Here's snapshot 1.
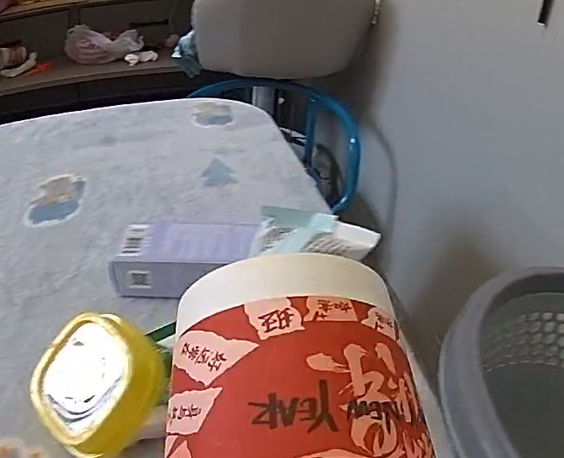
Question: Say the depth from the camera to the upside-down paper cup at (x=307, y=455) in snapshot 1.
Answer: ~3.2 inches

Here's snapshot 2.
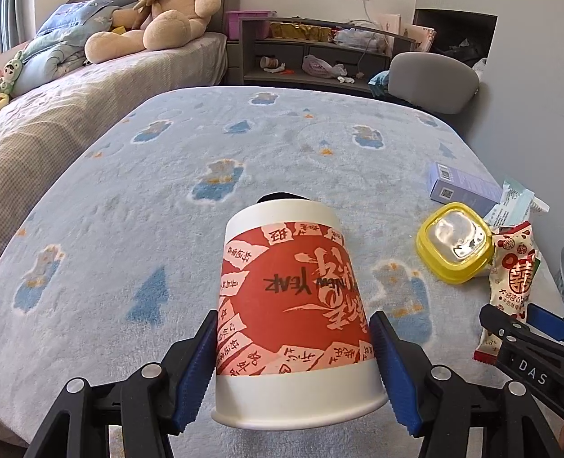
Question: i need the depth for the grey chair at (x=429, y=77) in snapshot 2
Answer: ~29.9 inches

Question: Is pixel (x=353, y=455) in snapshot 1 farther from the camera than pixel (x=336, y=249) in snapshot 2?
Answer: No

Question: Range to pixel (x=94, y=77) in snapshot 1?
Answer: ~49.7 inches

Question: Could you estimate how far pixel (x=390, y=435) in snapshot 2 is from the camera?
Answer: ~5.0 inches

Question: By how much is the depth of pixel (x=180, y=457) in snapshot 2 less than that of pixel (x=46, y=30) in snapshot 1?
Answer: 51.9 inches

